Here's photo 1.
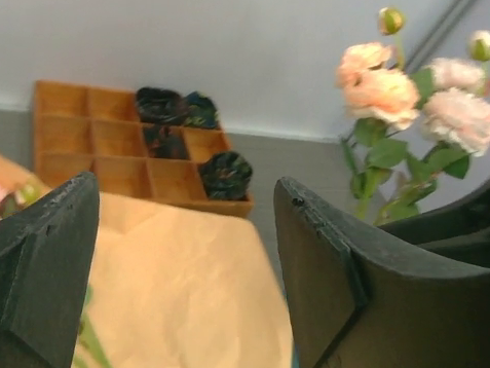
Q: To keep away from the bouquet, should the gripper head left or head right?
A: left
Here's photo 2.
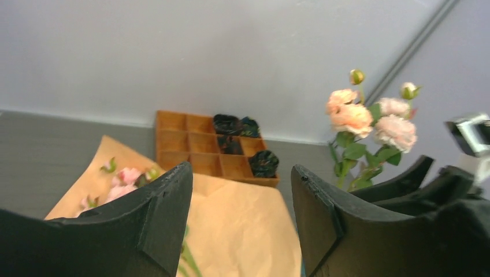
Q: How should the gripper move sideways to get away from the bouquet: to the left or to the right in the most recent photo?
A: left
